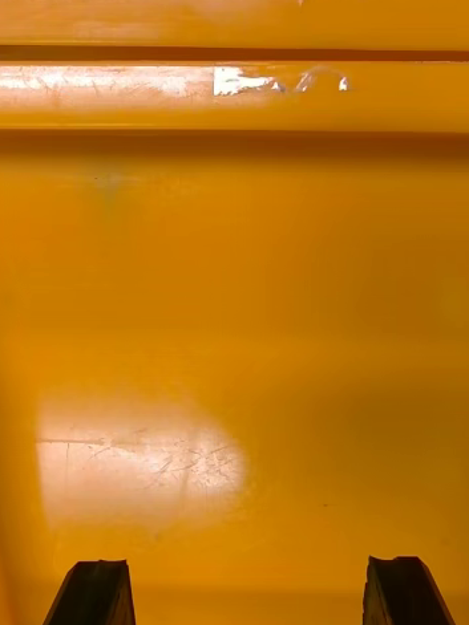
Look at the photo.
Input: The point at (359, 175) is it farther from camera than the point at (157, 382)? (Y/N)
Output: N.
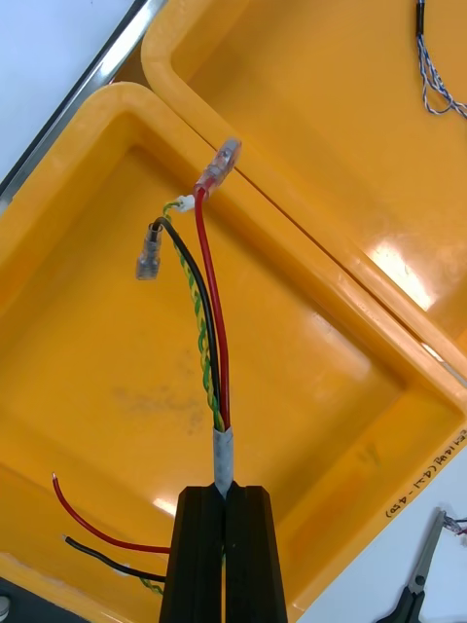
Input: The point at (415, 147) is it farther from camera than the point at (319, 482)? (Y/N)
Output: N.
